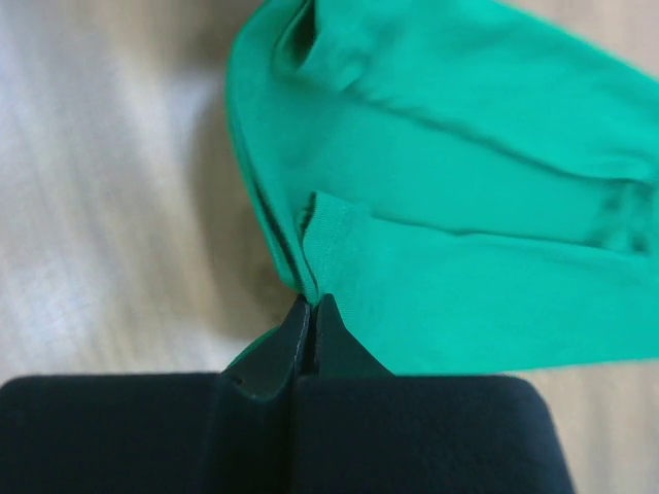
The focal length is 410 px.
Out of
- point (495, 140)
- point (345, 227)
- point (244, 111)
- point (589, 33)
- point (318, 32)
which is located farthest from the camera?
point (589, 33)

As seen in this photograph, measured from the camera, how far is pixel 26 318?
18.7 cm

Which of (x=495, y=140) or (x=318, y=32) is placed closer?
(x=318, y=32)

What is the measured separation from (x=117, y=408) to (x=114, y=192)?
0.621 ft

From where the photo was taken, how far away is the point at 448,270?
0.282 m

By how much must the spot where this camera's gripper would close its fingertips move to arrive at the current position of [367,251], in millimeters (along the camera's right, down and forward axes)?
(27, -18, 104)

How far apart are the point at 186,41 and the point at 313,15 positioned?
2.57 inches

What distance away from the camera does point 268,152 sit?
207mm

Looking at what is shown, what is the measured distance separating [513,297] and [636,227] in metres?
0.148

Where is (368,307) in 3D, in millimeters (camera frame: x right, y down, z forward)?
(23, 36, 258)

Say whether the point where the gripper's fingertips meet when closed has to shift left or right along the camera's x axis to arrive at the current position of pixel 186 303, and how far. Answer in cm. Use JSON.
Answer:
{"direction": "left", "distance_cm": 7.2}

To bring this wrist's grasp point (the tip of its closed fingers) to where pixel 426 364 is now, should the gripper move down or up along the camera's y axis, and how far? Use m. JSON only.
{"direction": "down", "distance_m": 0.060}

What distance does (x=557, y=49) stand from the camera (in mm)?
284

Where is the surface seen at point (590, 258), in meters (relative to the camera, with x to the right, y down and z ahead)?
(0.215, 0.007, 0.334)

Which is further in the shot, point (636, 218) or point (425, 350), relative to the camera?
point (636, 218)

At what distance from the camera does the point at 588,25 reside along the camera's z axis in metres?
0.310

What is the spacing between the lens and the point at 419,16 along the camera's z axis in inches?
9.25

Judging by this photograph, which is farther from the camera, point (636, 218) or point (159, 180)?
point (636, 218)

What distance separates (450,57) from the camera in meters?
0.253

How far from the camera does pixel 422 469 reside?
29mm

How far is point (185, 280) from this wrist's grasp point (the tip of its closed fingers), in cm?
9.8

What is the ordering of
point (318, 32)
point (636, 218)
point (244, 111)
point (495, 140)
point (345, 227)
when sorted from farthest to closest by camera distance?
point (636, 218) → point (495, 140) → point (345, 227) → point (318, 32) → point (244, 111)

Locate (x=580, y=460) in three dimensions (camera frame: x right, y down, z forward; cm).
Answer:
(24.1, 20.4, 38.9)

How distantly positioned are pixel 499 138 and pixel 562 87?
0.072 m

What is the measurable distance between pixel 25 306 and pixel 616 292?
0.433 m

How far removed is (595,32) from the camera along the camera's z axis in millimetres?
314

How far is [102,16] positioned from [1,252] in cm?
11.6
